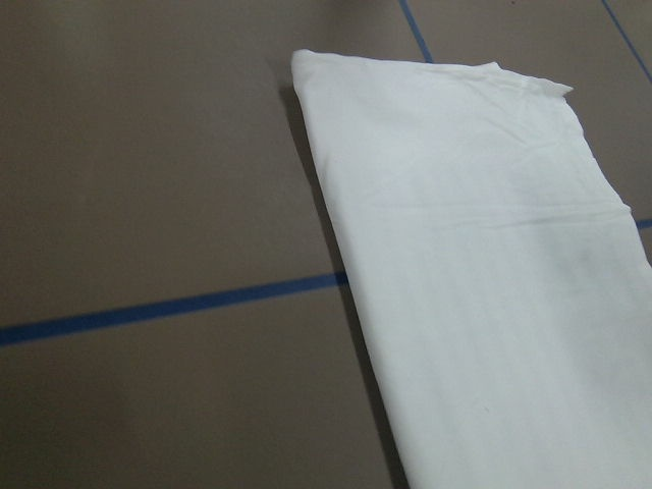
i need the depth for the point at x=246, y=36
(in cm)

roughly 40.1cm

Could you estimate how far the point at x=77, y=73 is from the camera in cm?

roughly 32.8cm

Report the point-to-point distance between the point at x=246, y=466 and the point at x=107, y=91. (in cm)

roughly 26.3cm

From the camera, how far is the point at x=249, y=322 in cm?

roughly 29.4cm

